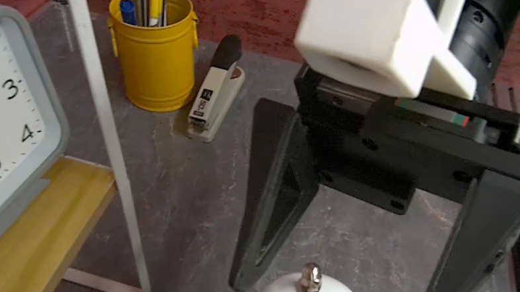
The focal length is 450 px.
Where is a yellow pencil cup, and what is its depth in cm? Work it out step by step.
Position in the image: (154, 51)
Opposite edges: (114, 50), (193, 50)
Size in the image = 193 - 114 = 79 px
Real size: about 9.4 cm
Depth = focal length * real size / size in the image = 450 * 9.4 / 79 = 53.5 cm
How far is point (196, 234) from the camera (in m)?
0.480
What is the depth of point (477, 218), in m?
0.165
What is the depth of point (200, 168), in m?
0.541
